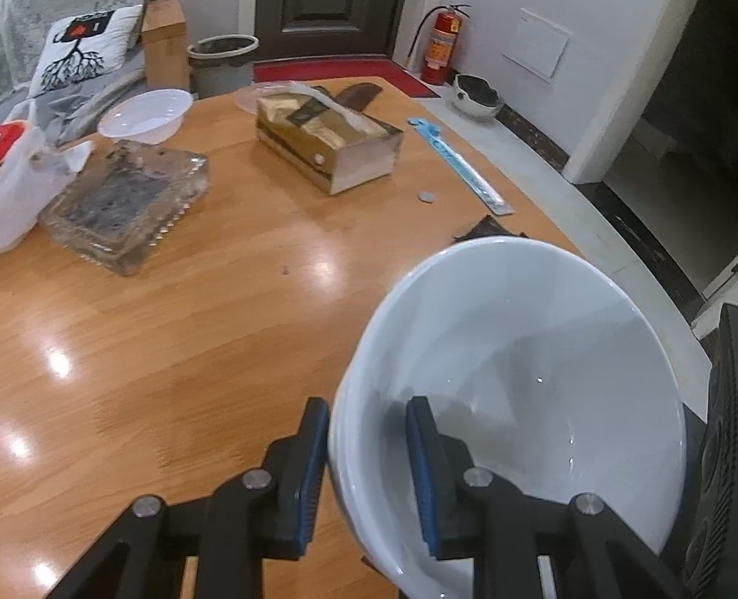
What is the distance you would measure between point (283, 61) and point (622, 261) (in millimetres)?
1957

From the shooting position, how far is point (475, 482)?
0.074 metres

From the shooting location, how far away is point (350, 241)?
0.363m

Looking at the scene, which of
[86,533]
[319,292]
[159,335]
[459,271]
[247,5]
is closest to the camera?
[459,271]

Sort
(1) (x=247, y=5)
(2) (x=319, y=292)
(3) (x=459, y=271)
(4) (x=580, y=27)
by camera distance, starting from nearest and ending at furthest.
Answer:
(3) (x=459, y=271) < (2) (x=319, y=292) < (4) (x=580, y=27) < (1) (x=247, y=5)

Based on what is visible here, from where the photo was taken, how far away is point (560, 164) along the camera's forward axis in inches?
58.05

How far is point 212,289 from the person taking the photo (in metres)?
0.306

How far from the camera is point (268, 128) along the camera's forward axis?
40.6 centimetres

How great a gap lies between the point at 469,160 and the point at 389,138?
0.162 metres

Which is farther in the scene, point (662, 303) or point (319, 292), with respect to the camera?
point (662, 303)

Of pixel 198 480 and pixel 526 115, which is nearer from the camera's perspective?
pixel 198 480

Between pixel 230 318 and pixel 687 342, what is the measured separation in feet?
5.094

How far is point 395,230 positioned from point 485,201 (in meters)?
0.141

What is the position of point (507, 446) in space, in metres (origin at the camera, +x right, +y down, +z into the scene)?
(0.056, 0.059, 0.134)

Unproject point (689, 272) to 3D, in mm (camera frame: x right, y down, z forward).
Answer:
(1542, -144, 1298)

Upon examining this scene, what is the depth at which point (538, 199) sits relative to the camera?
1326 millimetres

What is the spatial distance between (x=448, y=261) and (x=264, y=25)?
2.068 m

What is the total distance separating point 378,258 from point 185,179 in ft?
0.686

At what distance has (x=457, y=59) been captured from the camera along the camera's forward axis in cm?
174.1

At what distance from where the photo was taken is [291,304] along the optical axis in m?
0.311

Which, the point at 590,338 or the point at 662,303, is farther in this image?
the point at 662,303

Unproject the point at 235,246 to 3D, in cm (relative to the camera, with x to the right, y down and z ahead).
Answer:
(-12.8, -5.1, 33.7)

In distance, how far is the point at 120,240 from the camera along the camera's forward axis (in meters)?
0.269
